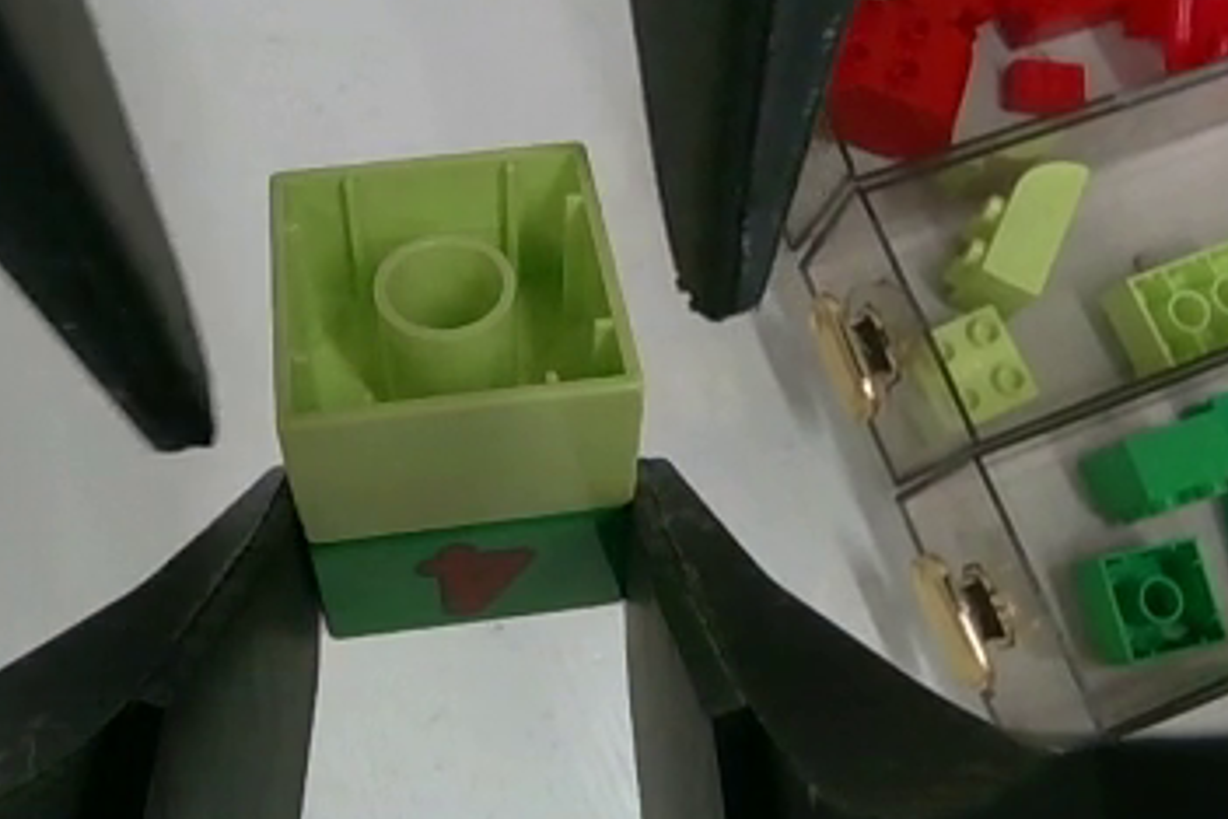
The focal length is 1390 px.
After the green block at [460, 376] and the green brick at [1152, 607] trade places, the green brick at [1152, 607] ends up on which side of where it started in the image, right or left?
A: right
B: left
B: left
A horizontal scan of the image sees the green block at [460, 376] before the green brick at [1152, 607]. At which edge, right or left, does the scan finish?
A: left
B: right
B: right
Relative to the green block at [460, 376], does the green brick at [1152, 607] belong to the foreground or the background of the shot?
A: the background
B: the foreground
A: the background
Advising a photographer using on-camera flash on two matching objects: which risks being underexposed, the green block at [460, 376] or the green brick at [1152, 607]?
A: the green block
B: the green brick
B: the green brick
